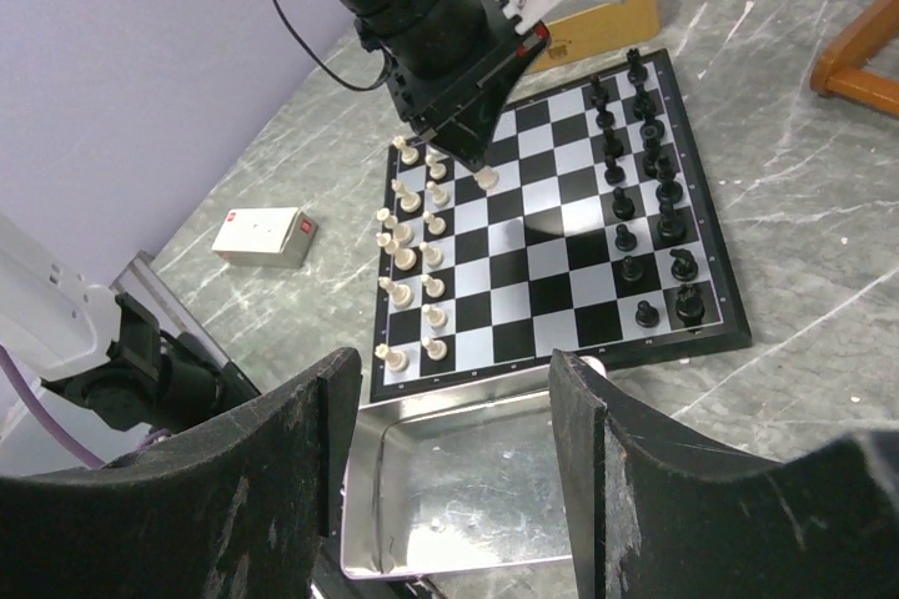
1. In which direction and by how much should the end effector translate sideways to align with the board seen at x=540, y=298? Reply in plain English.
Roughly 5.5 cm to the right for the board seen at x=540, y=298.
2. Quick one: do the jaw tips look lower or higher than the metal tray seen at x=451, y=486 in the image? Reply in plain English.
The jaw tips are higher in the image.
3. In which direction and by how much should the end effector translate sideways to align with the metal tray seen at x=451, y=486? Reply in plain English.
Roughly 1.1 cm to the left for the metal tray seen at x=451, y=486.
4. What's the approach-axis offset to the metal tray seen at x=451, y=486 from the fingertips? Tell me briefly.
Approximately 6.5 cm.
